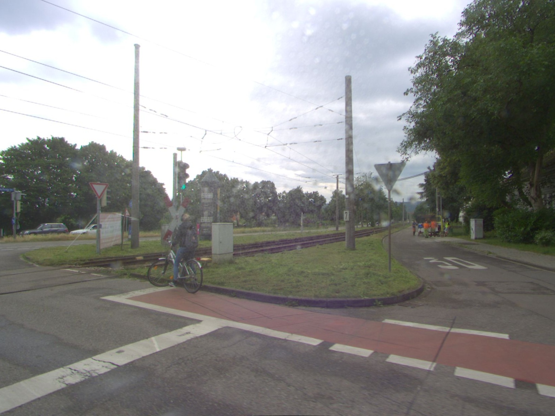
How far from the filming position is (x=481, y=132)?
63.1 ft

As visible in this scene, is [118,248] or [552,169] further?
[552,169]

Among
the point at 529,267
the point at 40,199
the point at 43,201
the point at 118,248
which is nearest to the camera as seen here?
the point at 529,267

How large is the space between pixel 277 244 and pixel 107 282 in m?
17.0

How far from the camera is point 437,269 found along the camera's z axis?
11494mm

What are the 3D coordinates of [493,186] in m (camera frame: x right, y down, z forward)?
(13.70, -1.30, 21.20)

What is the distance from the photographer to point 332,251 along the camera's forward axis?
1691 centimetres

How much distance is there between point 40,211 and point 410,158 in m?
52.4

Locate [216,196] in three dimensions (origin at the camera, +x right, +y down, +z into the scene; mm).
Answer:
(-4624, -858, 25957)

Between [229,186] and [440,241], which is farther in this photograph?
[229,186]

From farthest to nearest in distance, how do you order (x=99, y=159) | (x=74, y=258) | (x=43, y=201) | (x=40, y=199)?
(x=99, y=159), (x=43, y=201), (x=40, y=199), (x=74, y=258)

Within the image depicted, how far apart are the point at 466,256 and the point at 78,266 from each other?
1663 centimetres

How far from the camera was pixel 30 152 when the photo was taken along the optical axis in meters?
48.4

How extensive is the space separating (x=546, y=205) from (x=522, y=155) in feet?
12.6

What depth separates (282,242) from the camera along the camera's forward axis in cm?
2587

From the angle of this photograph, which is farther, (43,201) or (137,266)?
(43,201)

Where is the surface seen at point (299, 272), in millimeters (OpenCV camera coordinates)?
(573, 1629, 8922)

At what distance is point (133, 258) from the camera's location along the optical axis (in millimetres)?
16091

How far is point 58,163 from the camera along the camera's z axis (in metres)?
49.0

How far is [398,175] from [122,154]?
2407 inches

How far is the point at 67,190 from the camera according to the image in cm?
4955

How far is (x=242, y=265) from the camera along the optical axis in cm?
1121

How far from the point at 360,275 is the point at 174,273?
4524 mm
